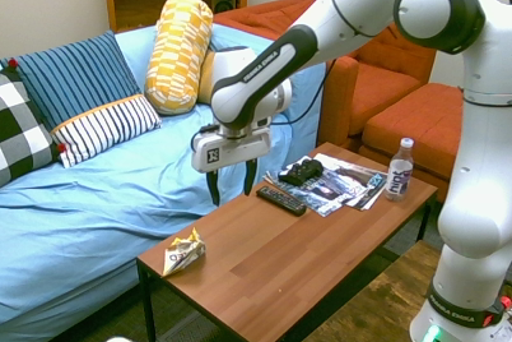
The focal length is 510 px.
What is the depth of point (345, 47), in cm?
83.6
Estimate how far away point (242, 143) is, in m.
1.136
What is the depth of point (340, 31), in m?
0.810
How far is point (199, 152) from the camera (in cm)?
107.4
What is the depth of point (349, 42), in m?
0.826
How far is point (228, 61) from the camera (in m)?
1.015
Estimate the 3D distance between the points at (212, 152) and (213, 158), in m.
0.015
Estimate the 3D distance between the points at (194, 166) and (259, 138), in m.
0.170
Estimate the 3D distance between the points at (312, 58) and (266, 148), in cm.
36.4
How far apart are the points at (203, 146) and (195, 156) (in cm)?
2.9
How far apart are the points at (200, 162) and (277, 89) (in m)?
0.228
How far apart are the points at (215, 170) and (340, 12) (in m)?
0.457
